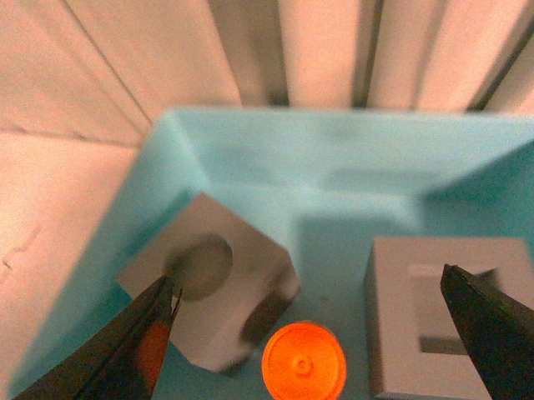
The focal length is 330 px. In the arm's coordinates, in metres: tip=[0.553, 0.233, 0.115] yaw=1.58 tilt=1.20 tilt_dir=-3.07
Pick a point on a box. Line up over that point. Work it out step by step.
Box: at (420, 358)
Spot straight below the gripper: (311, 358)
Error right in the image ≈ 0.057 m
Error up in the image ≈ -0.002 m
Image right, in the arm's axes = (cos(yaw), sin(yaw)) = (cos(1.58), sin(1.58)) = (-0.009, 1.000)
Image up, in the arm's axes = (-sin(yaw), cos(yaw)) = (-1.000, -0.009)
Move = error right × image right + error up × image up = 0.057 × (-0.009, 1.000) + (-0.002) × (-1.000, -0.009) = (0.001, 0.057) m
Target = tip + move = (0.553, 0.233) + (0.001, 0.057) = (0.554, 0.290) m
Distance to move = √(0.001² + 0.057²) = 0.057 m
Lined up already (within 0.02 m)? 0.057 ≥ 0.02, so no
